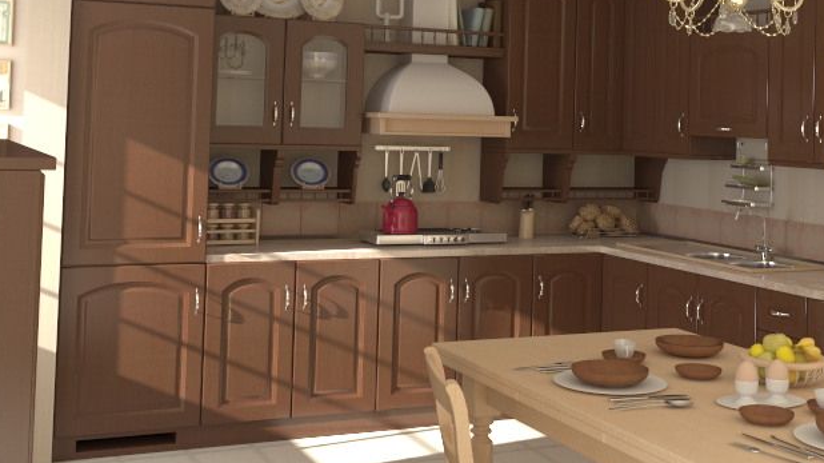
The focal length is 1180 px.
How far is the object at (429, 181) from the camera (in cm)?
624.8
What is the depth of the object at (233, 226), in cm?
562.2
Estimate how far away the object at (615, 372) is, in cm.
311.2
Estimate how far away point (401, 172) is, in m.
6.167
